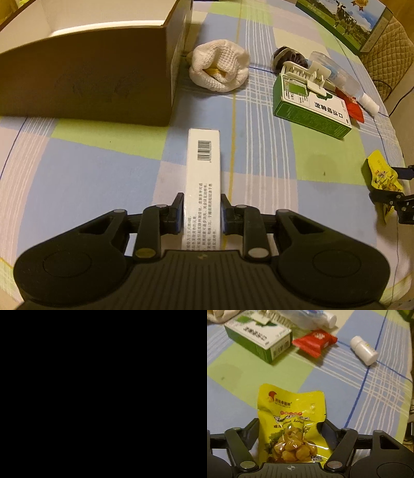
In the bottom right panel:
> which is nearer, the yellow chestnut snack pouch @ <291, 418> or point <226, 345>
The yellow chestnut snack pouch @ <291, 418>
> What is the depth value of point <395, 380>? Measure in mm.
About 221 mm
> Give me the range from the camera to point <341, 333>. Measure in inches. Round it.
About 10 in
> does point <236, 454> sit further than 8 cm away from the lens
Nope
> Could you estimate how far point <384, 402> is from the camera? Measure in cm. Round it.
About 20 cm
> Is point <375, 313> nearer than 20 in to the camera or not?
Yep
